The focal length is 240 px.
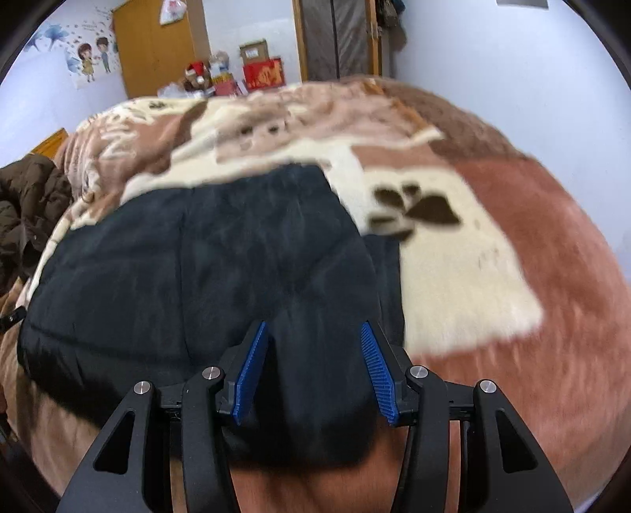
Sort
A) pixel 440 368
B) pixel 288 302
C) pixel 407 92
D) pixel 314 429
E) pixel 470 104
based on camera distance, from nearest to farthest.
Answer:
pixel 314 429
pixel 288 302
pixel 440 368
pixel 407 92
pixel 470 104

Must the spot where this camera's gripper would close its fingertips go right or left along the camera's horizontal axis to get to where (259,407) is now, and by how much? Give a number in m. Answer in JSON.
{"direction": "left", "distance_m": 0.033}

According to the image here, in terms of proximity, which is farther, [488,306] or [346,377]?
[488,306]

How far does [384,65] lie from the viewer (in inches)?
76.05

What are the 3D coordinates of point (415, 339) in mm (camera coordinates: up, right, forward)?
(-64, 87, 187)

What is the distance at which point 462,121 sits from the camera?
40.0cm

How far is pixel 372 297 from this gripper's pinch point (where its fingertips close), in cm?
4.5

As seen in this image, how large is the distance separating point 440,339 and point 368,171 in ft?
0.861

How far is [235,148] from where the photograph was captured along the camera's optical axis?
1.630 feet

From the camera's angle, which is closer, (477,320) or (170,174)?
(477,320)

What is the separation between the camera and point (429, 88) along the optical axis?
1.412 m

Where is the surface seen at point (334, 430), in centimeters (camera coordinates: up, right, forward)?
(-9.3, 1.1, 11.3)

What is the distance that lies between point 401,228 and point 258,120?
1.591ft

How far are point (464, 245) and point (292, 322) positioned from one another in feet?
0.653

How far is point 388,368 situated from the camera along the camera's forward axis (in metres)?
0.075

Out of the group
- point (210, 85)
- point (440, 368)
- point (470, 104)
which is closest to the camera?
point (440, 368)

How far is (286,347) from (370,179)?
27.2cm

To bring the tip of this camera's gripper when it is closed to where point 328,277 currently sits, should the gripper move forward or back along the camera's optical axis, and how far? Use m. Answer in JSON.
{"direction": "forward", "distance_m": 0.026}

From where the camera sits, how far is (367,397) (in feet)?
0.391

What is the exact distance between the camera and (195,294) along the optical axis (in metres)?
0.164

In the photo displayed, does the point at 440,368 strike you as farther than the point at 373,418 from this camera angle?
Yes

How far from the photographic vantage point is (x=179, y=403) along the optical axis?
0.198ft

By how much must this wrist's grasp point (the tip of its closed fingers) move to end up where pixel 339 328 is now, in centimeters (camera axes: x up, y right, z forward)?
(-0.1, 1.4, 1.1)

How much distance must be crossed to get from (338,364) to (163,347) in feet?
0.371

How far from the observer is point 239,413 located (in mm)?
61

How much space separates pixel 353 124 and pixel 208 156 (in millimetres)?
354

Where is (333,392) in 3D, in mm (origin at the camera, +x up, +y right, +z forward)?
(-71, 10, 121)
